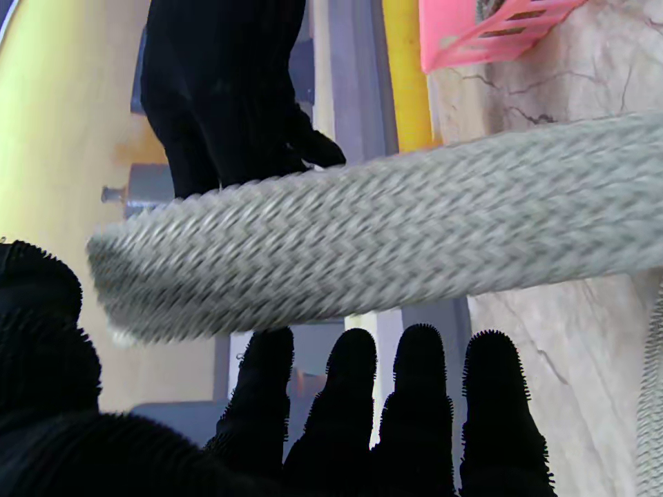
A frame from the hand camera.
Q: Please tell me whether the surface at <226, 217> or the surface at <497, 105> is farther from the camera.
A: the surface at <497, 105>
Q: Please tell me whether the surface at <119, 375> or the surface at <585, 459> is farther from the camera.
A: the surface at <119, 375>
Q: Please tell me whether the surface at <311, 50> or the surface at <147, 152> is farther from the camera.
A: the surface at <311, 50>
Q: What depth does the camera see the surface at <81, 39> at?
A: ~0.552 meters
